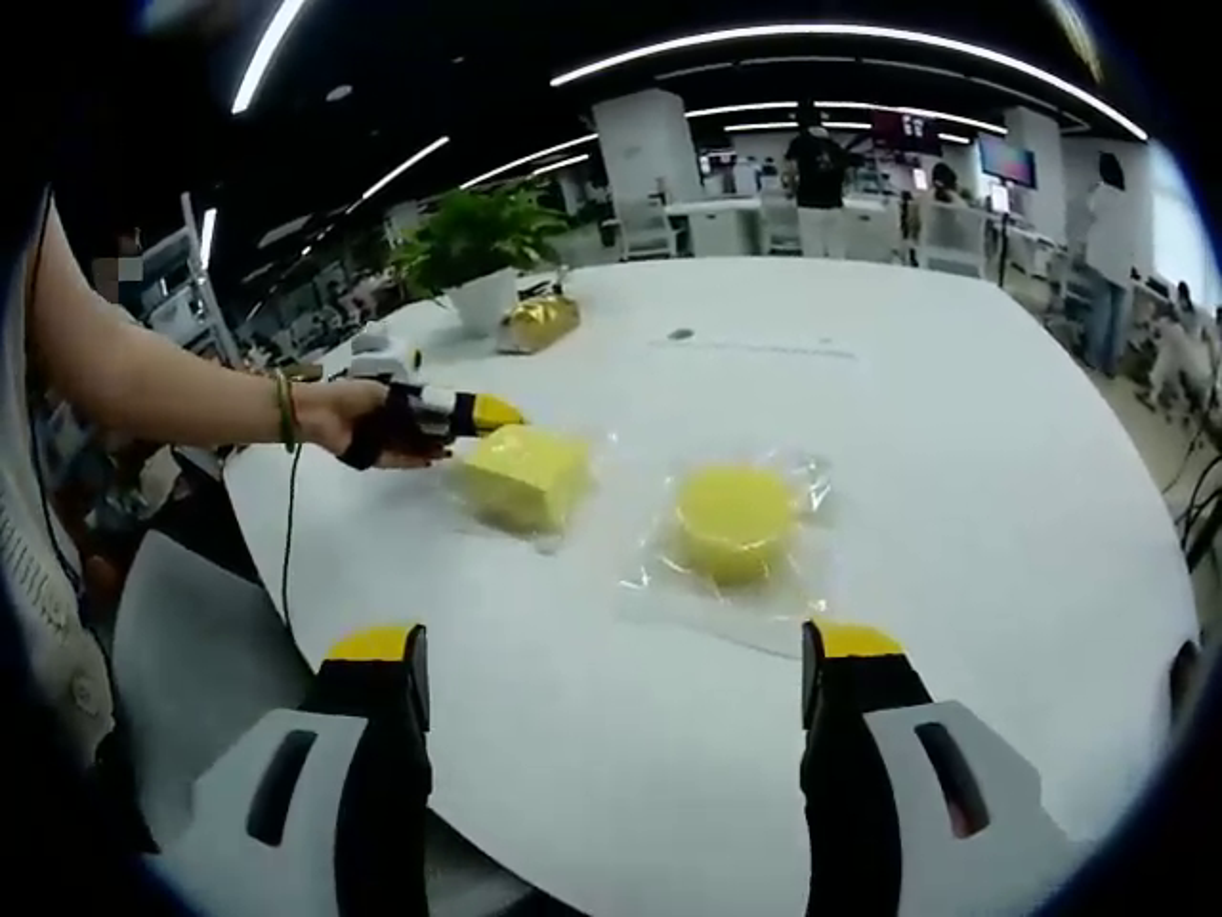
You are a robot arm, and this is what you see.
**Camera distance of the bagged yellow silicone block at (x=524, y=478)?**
30.3cm

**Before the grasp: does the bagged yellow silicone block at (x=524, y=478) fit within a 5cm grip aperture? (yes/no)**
no

